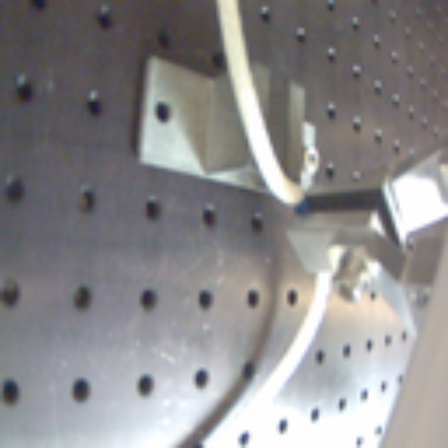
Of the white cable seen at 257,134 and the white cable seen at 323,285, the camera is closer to the white cable seen at 257,134.
